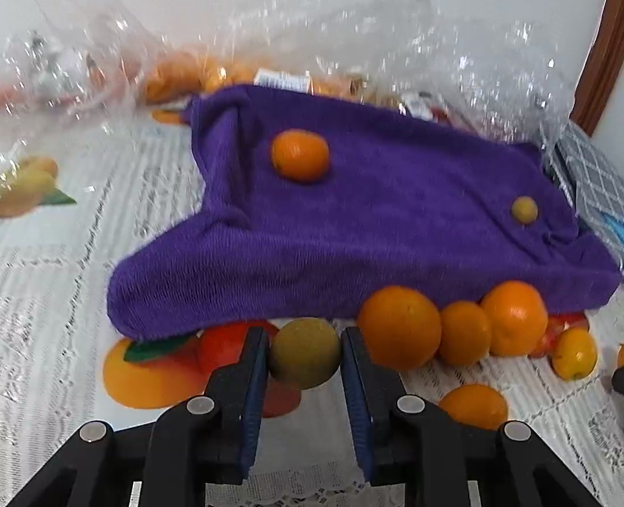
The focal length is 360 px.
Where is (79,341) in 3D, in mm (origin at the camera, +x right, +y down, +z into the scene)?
(-101, 39, 128)

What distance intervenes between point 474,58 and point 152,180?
0.41 meters

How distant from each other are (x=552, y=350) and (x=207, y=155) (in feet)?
0.83

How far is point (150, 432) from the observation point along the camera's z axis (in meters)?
0.07

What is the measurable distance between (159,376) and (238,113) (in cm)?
19.2

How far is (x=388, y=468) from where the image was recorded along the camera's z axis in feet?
0.22

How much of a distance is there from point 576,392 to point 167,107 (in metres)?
0.41

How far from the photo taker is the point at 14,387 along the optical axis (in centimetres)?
10.2

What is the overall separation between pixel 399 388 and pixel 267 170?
198 mm

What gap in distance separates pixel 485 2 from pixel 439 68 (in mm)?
191

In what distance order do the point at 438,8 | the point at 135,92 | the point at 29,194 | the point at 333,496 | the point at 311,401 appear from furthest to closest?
the point at 438,8, the point at 135,92, the point at 29,194, the point at 311,401, the point at 333,496

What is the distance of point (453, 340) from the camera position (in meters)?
0.16

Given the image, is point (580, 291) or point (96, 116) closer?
point (580, 291)

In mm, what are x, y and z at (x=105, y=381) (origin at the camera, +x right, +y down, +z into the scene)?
(-83, 52, 120)

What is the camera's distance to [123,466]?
0.06m

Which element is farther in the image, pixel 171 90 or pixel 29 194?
pixel 171 90

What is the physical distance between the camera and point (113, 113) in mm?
246

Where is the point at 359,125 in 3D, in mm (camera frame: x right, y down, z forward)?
(46, -120, 320)

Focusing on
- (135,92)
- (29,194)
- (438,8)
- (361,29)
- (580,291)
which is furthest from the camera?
(438,8)

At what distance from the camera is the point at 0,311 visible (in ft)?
0.40

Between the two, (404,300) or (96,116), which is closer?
(404,300)

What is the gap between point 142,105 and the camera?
29.1cm

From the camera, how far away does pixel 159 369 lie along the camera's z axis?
131 mm
